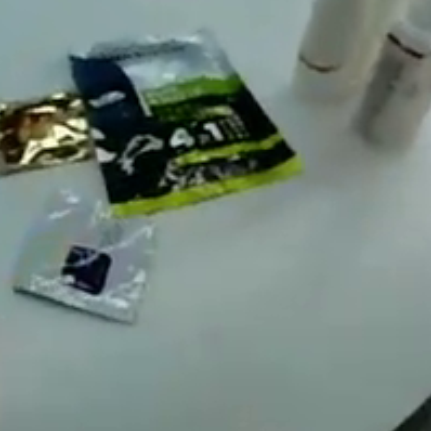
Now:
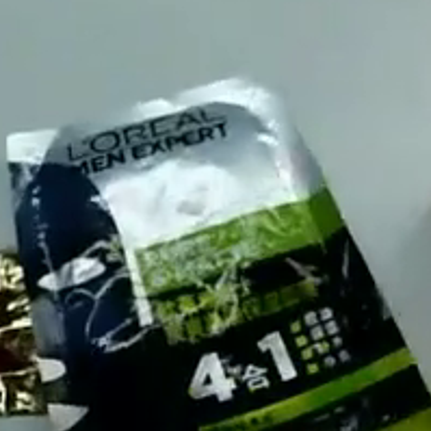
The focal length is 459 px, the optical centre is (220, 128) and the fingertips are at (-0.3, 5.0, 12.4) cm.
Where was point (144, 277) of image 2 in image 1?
[146, 100]
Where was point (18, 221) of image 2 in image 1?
[76, 80]
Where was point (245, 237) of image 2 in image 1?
[196, 87]
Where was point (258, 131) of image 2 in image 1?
[201, 50]
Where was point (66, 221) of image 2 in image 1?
[102, 79]
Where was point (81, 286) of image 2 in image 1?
[111, 104]
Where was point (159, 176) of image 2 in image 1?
[151, 64]
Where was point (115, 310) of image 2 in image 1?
[130, 112]
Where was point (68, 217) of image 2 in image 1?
[104, 78]
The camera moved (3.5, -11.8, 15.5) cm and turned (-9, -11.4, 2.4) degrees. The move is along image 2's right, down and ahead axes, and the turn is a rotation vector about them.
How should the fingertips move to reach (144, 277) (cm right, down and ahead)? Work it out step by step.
Same point in image 1: (146, 100)
Lens distortion: small
With the camera's turn undone = (146, 100) rotated by (9, 11.4, -2.4) degrees = (235, 28)
Disparity in y = 28 − 277 = -249 px
Pixels from centre = 28 − 128 = -100 px
Depth = (focal length × move down − pixels from centre × move ahead) ÷ disparity = (459 × (-11.8) − (-100) × 15.5) ÷ (-249) = (-5416.2 − (-1550)) ÷ (-249) = -3866.2 ÷ (-249) = 15.5 cm
Right of the camera ≈ -2.7 cm
Down from the camera ≈ 5.3 cm
Offset = (right, down, depth) − fingertips = (-2.7, 5.3, 15.5) − (-0.3, 5.0, 12.4) = (-2.4, 0.3, 3.1) cm
Between the fingers? no
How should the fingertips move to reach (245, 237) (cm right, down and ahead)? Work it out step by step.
Same point in image 1: (196, 87)
Lens distortion: small
With the camera's turn undone = (196, 87) rotated by (9, 11.4, -2.4) degrees = (285, 11)
Disparity in y = 11 − 237 = -226 px
Pixels from centre = 11 − 128 = -117 px
Depth = (focal length × move down − pixels from centre × move ahead) ÷ disparity = (459 × (-11.8) − (-117) × 15.5) ÷ (-226) = (-5416.2 − (-1813.5)) ÷ (-226) = -3602.7 ÷ (-226) = 15.9 cm
Right of the camera = (x − centre x) × depth ÷ focal length = (245 − 220) × 15.9 ÷ 459 = 0.9 cm
Down from the camera = (y − centre y) × depth ÷ focal length = (237 − 128) × 15.9 ÷ 459 = 3.8 cm
Offset = (right, down, depth) − fingertips = (0.9, 3.8, 15.9) − (-0.3, 5.0, 12.4) = (1.2, -1.2, 3.5) cm
Between the fingers? no
